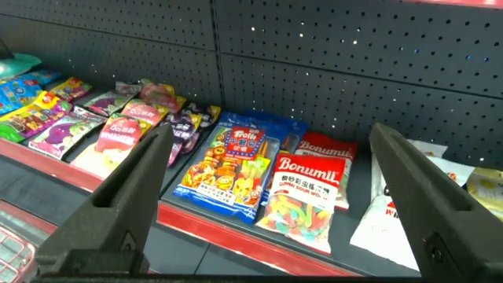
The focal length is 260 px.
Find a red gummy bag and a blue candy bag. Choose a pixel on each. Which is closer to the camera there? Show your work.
Red gummy bag: pixel (310, 192), depth ≈ 45.2 cm
Blue candy bag: pixel (234, 164), depth ≈ 50.4 cm
Depths: 45.2 < 50.4
Closer to the camera: red gummy bag
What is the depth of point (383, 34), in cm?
44.7
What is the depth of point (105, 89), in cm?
81.2
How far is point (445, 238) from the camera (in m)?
0.07
